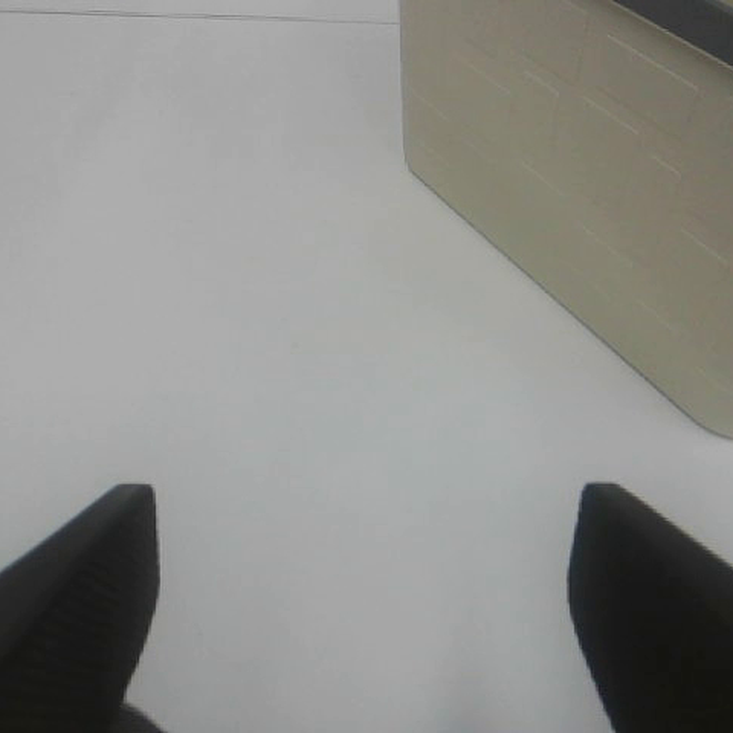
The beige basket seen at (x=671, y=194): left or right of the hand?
right
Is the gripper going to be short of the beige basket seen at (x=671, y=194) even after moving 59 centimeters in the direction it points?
No.
